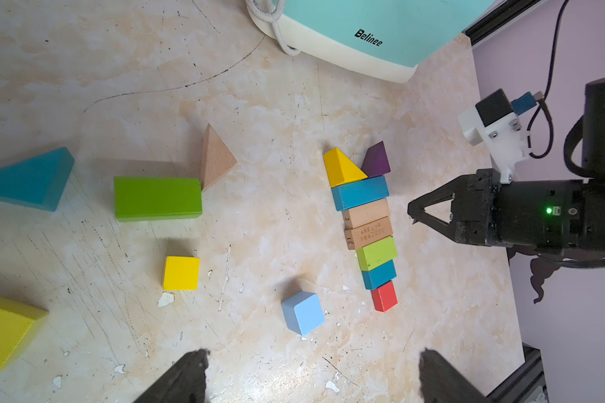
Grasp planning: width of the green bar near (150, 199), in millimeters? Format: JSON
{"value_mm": 31}
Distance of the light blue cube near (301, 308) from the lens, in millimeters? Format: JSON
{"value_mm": 256}
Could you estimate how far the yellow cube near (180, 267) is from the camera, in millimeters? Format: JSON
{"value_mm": 208}
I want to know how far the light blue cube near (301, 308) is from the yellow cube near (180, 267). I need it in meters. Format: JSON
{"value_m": 0.117}
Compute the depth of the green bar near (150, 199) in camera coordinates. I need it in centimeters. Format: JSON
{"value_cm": 19.9}
